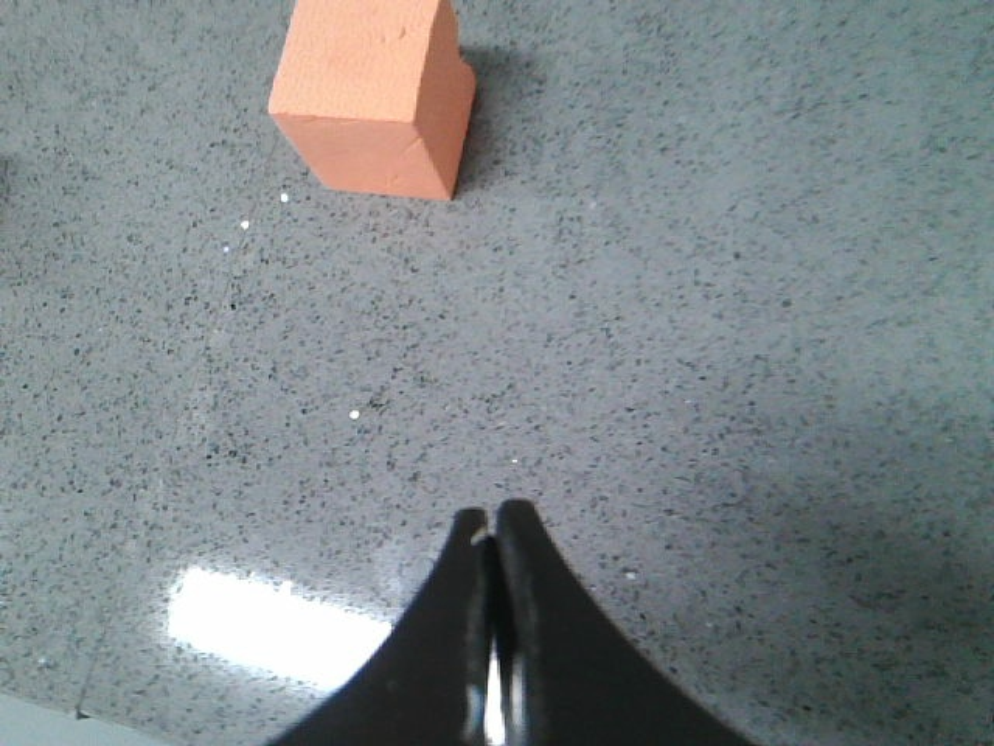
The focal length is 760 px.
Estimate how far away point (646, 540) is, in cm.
28.6
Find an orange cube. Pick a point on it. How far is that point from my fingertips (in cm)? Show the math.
Where the fingertips would meet: pixel (511, 564), depth ≈ 11.7 cm
Orange cube: pixel (375, 86), depth ≈ 28.7 cm
Forward = object depth − fingertip depth = 28.7 − 11.7 = 17.0 cm
Right of the fingertips ≈ -4.7 cm
Down from the fingertips ≈ -13.2 cm
Straight-line distance = √(forward² + right² + down²) = √(17.0² + (-4.7)² + (-13.2)²) = 22.0 cm
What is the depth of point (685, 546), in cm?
28.2
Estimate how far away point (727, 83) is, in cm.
33.1
